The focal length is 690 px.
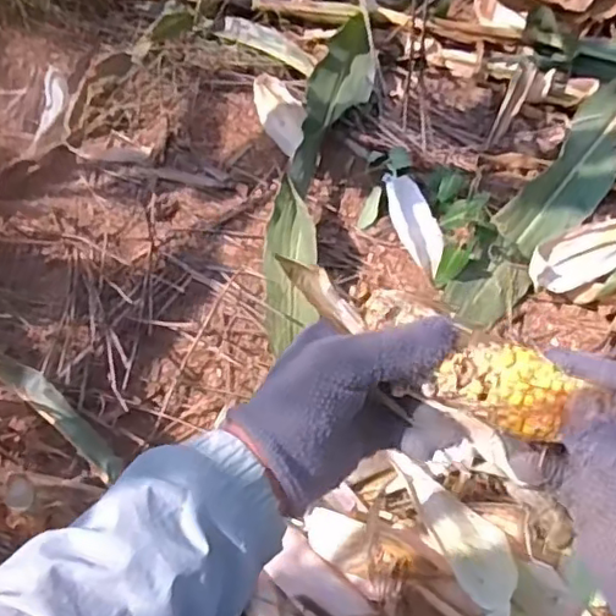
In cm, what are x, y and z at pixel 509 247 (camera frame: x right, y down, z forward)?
(28.0, -8.0, 100.4)

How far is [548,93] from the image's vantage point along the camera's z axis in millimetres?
1155

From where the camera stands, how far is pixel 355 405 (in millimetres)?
335

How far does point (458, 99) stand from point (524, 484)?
3.192 ft

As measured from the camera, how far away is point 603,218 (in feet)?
3.429

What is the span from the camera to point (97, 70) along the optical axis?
109.4cm

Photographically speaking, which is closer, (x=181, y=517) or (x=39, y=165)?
(x=181, y=517)

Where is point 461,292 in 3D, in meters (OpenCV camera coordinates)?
(0.210, -0.017, 0.978)

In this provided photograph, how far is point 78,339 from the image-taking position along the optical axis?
83.8 cm

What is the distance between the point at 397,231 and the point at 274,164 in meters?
0.217

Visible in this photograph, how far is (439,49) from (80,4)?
600 millimetres

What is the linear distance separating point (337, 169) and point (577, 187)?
34.2 cm

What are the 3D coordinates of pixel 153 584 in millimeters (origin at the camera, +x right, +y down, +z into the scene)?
(-63, 112, 264)

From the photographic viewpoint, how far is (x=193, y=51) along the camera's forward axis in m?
1.128

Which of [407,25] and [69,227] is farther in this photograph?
[407,25]

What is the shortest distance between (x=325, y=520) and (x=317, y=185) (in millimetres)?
527

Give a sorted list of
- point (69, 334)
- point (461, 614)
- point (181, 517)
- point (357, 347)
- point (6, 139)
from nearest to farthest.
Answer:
point (181, 517), point (357, 347), point (461, 614), point (69, 334), point (6, 139)

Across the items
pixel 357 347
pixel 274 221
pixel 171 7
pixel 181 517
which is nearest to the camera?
pixel 181 517

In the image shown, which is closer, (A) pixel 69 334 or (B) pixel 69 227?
(A) pixel 69 334

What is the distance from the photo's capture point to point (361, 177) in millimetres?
1053

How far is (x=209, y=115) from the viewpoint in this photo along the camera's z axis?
1.093m

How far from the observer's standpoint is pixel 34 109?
1104 millimetres

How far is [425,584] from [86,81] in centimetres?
88.4
